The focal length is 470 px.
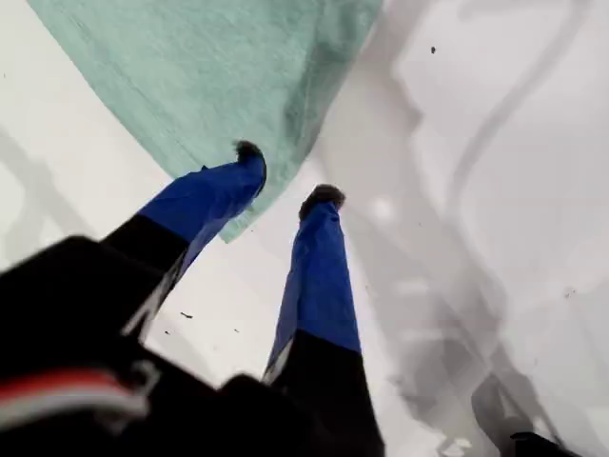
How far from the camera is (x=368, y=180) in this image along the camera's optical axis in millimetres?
254

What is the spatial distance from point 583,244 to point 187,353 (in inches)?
10.94

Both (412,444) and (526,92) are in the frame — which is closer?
(526,92)

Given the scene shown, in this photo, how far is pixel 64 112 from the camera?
33.2 centimetres

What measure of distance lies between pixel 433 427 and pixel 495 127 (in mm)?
185

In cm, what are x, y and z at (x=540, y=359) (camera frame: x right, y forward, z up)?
(12.6, 24.9, -6.9)

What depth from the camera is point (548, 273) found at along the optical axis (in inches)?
9.13

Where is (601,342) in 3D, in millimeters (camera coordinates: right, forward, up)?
(148, 232, -56)

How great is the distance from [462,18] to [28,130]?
313 millimetres

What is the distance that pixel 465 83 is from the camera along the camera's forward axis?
21.8cm

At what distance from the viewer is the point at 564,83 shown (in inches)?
7.95

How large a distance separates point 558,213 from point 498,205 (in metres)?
0.026

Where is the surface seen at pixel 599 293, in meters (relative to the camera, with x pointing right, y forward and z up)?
(0.143, 0.225, -0.031)

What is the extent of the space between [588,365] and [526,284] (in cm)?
5.2

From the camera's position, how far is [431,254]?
0.254m

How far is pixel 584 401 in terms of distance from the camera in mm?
246

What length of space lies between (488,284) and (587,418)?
89mm

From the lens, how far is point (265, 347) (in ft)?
1.073

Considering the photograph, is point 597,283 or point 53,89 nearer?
point 597,283

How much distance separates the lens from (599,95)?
19.8 cm

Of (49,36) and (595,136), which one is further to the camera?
(49,36)
